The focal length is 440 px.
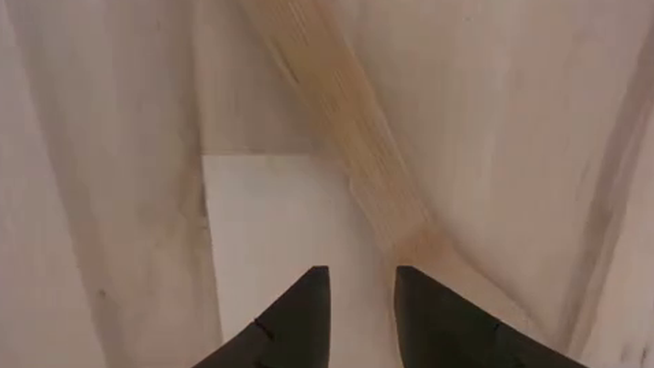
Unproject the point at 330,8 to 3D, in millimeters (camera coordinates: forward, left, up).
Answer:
(122, -1, 47)

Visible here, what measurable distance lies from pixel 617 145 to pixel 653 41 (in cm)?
3.2

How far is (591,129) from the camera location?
0.14m

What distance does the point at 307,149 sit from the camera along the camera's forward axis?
5.47 inches

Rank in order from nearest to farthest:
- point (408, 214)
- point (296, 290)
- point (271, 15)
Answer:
1. point (296, 290)
2. point (271, 15)
3. point (408, 214)

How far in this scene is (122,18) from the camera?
0.400 feet

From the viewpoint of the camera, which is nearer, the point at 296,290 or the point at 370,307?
the point at 296,290

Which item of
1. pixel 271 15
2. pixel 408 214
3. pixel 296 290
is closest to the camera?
pixel 296 290

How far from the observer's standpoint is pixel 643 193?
152 mm

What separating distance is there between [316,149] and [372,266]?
48 mm

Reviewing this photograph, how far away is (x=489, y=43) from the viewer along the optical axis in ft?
0.43

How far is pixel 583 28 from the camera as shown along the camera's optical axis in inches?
5.11

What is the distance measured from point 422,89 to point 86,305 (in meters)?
0.14

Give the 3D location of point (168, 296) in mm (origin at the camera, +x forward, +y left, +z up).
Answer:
(158, 57, -41)

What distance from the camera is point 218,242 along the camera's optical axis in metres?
0.15

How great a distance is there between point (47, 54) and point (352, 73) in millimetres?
85

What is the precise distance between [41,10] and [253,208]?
0.08m

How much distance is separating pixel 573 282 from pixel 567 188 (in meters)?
0.04

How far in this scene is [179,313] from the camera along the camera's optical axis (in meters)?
0.16

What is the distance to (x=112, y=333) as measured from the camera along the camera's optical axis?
163 mm

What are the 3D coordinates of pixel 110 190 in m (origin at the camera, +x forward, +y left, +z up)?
(0.141, 0.069, -0.002)

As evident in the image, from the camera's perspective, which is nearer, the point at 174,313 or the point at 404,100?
the point at 404,100
